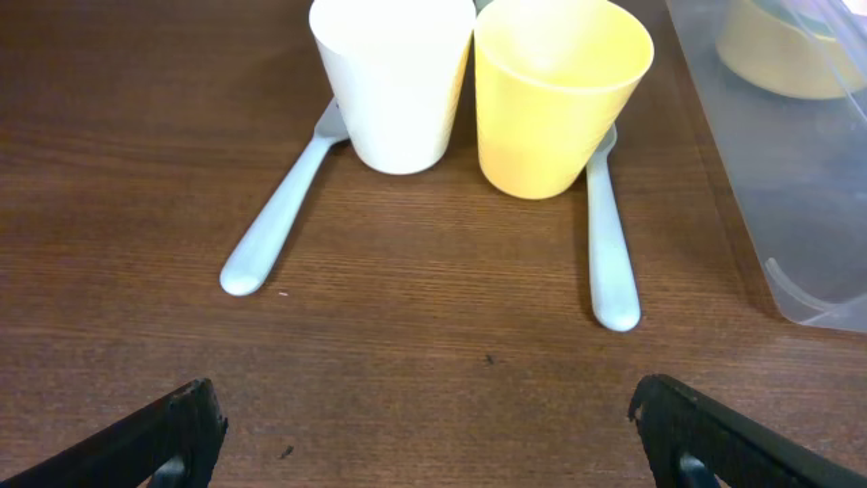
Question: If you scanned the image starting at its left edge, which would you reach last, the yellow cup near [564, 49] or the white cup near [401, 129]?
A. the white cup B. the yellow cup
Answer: B. the yellow cup

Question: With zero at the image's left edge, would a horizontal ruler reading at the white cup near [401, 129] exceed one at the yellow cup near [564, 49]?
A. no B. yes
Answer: A. no

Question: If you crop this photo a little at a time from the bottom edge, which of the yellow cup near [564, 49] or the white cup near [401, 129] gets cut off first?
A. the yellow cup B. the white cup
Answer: B. the white cup

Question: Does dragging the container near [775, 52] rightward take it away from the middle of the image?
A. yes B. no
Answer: A. yes

